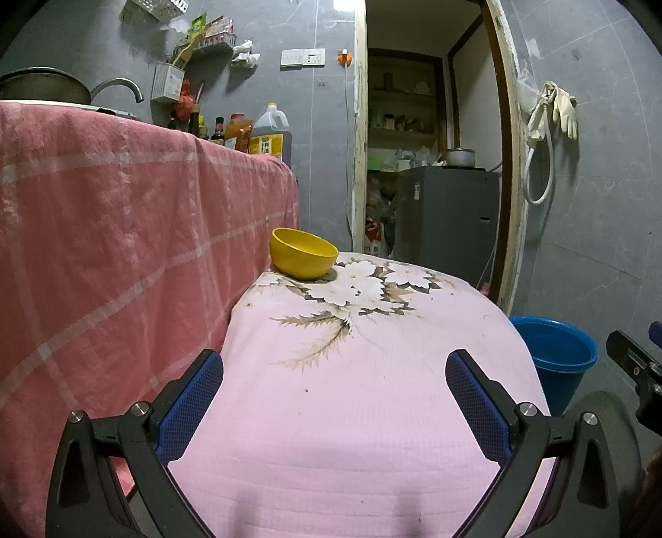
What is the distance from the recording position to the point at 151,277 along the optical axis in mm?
198

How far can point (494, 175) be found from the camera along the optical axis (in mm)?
1246

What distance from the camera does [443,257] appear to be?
4.467 ft

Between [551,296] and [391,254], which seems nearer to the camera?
[551,296]

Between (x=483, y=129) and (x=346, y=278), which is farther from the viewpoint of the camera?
(x=483, y=129)

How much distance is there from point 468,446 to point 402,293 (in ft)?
1.153

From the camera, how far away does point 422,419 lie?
0.196 m

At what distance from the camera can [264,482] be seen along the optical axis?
13.9 centimetres

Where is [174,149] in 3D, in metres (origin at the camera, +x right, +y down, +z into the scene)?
(-0.151, -0.116, 0.206)

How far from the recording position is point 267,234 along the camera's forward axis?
554mm

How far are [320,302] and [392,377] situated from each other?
0.184 meters

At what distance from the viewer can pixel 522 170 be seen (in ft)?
2.816

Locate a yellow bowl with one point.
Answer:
[303,255]

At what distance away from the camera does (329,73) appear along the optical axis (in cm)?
81.4

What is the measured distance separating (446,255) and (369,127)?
4.402 ft

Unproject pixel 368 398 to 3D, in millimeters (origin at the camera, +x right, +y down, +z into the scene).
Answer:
(35, 120, 224)

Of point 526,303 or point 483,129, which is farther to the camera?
point 483,129

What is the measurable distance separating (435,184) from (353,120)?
23.95 inches

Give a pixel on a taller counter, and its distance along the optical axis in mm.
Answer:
(114,201), 141 mm
